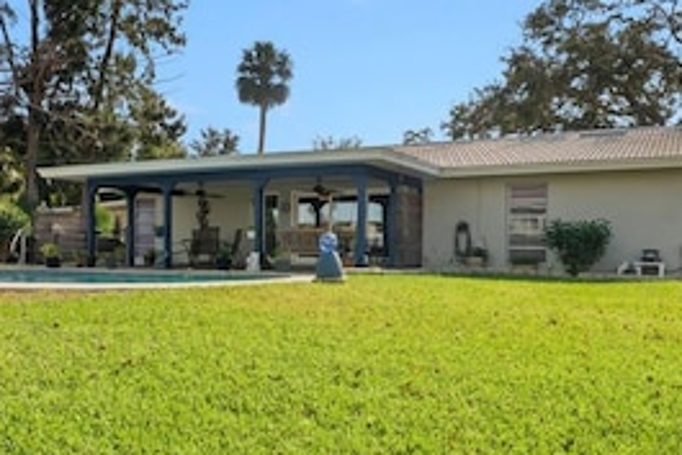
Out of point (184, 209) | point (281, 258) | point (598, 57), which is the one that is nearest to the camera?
point (281, 258)

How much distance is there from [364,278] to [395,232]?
19.0ft

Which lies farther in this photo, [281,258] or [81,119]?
[81,119]

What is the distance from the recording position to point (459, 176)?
57.9 ft

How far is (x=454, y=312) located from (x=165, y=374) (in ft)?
12.4

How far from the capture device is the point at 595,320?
7.60 metres

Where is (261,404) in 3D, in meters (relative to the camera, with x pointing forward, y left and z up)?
(4.46, 0.48, -1.08)

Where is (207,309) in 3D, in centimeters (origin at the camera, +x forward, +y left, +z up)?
(810, 145, -91)

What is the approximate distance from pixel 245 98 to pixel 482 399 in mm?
41000

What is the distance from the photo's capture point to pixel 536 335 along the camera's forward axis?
6.58 metres

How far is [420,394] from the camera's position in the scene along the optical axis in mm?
4633

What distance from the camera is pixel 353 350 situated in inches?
231

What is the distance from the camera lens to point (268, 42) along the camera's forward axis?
1733 inches

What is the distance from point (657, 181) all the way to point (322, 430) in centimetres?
1401

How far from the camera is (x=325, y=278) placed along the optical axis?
11.9m

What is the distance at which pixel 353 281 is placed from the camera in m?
12.1

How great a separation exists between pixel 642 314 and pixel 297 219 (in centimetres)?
1427

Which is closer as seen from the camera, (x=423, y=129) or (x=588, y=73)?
(x=588, y=73)

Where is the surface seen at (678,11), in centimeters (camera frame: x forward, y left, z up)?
(2689, -1242, 790)

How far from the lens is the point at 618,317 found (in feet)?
25.8

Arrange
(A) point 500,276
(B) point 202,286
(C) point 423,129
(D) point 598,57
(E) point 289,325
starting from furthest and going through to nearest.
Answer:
(C) point 423,129 > (D) point 598,57 > (A) point 500,276 > (B) point 202,286 > (E) point 289,325

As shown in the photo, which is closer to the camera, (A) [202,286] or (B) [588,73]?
(A) [202,286]

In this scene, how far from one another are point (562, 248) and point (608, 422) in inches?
484
